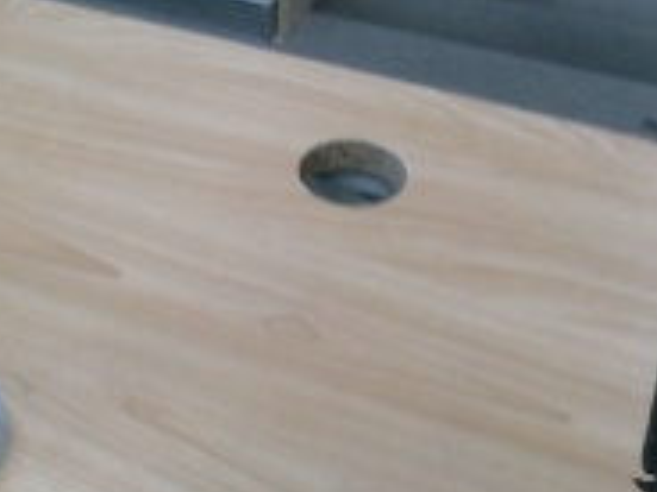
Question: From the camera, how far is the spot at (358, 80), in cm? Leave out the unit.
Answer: 43

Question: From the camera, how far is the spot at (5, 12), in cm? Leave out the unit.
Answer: 46

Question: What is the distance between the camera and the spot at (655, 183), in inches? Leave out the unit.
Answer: 15

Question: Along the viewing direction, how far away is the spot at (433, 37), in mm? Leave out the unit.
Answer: 1699

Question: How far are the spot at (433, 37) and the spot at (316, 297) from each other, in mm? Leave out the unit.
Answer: 1485

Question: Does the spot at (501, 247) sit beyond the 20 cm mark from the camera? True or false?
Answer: True

